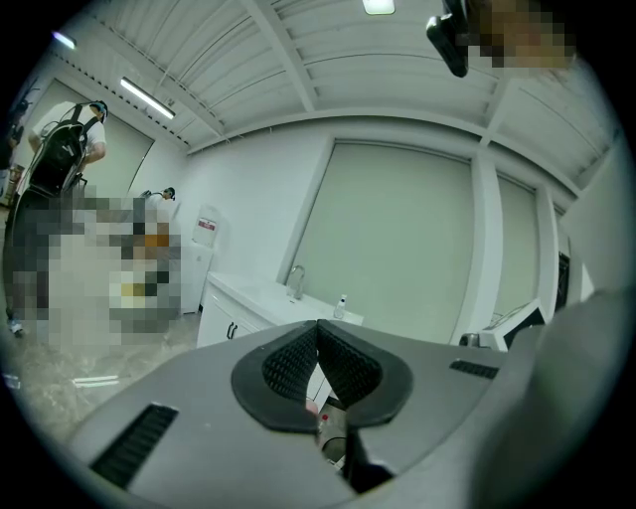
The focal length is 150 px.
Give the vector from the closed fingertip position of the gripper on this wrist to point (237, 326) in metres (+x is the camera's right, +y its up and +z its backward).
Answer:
(-0.461, -0.384, -0.642)

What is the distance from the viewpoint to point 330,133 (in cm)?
143.0

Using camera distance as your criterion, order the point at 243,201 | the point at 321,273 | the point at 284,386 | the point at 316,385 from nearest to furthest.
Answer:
the point at 284,386, the point at 316,385, the point at 321,273, the point at 243,201

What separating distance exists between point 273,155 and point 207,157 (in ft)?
6.346

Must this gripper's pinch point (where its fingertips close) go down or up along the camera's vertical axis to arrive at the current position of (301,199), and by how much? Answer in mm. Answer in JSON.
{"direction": "up", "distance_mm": 527}

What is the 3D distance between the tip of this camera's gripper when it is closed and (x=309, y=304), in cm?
101.2

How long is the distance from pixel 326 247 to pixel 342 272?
0.883 feet

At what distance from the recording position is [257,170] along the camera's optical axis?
5.370 ft

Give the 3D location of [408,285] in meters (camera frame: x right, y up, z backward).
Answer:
(0.728, -0.274, -1.044)

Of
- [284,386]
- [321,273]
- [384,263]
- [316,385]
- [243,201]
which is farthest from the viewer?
[243,201]

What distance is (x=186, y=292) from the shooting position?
4.313ft

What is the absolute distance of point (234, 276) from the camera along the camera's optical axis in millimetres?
1030

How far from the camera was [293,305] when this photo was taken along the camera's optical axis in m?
1.012

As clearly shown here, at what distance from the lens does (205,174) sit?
213.9 centimetres

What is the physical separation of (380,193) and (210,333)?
5.757 ft

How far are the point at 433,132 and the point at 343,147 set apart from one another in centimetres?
97.4

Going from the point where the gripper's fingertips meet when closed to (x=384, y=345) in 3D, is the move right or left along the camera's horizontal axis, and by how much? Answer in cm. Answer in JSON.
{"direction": "right", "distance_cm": 2.7}

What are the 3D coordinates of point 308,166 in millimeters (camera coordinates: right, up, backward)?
(-71, 850, -1390)

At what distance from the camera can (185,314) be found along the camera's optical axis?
1325mm

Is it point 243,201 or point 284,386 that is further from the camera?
point 243,201

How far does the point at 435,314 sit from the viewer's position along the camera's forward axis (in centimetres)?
92.9

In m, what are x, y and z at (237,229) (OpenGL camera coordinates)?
(-0.869, 0.240, -1.537)

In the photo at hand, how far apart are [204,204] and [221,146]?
1.672m

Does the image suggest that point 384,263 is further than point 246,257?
No

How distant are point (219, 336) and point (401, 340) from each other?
1100mm

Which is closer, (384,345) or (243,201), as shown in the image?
(384,345)

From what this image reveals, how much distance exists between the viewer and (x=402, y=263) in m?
1.090
